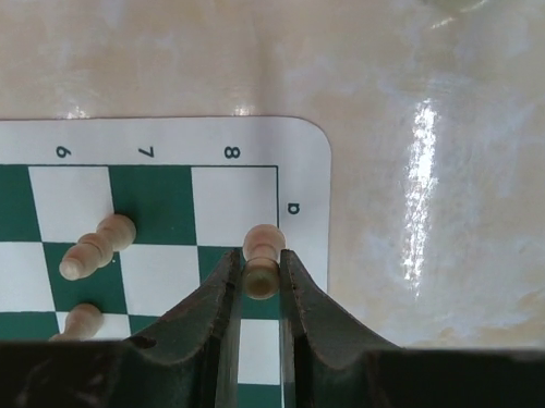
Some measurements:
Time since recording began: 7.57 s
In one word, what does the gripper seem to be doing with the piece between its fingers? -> Grasping
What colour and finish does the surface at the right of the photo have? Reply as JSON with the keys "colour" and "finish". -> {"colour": "beige", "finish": "glossy"}
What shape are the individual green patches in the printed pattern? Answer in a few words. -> They are squares.
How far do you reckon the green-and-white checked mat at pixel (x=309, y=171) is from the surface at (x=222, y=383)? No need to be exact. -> Somewhere around 12 cm.
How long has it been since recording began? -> It has been 7.57 s since recording began.
